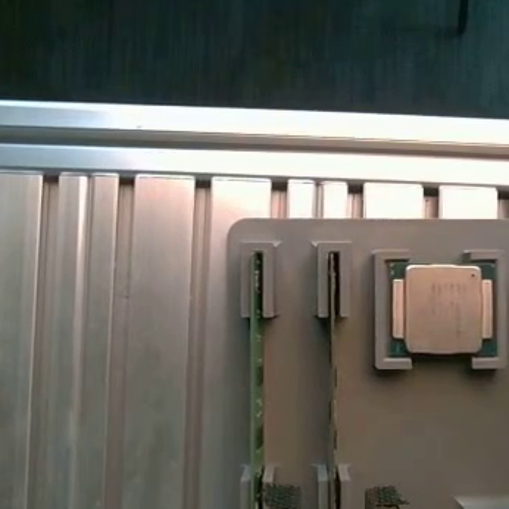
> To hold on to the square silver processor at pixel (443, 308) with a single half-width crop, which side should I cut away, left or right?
left
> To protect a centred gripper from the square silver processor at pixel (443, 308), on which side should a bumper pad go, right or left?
right
